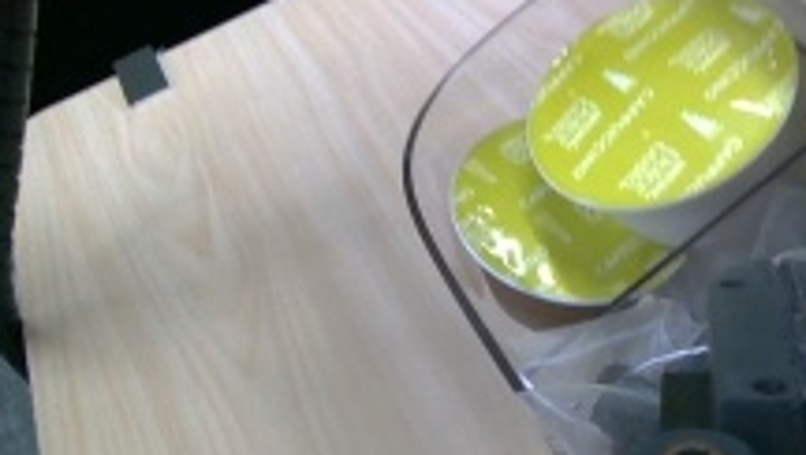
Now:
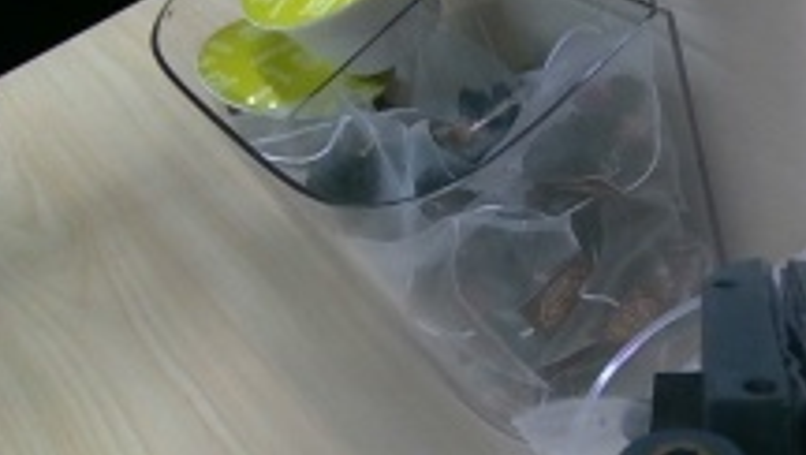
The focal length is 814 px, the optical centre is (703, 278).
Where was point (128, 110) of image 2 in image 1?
[313, 111]
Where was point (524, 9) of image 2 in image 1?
out of view
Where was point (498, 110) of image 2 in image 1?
out of view
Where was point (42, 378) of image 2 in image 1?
out of view
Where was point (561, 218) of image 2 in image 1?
out of view
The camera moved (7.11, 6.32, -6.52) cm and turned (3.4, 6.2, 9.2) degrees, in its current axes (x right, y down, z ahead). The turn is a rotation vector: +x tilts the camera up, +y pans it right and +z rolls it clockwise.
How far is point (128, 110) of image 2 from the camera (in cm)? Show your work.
Same point in image 1: (313, 111)
Lens distortion: small
Without the rotation = (313, 111) rotated by (-3.4, -6.2, -9.2) degrees = (183, 227)
Disparity in y = 227 − 110 = 117 px
Pixels from centre = 227 − 278 = -51 px
Depth = (focal length × move down − pixels from centre × move ahead) / disparity = (814 × 6.32 − (-51) × (-6.52)) / 117 = (5144.48 − 332.52) / 117 = 4811.96 / 117 = 41.1 cm
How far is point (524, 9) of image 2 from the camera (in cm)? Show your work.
Same point in image 1: out of view, so can't triangulate
Depth ≈ 21.0 cm
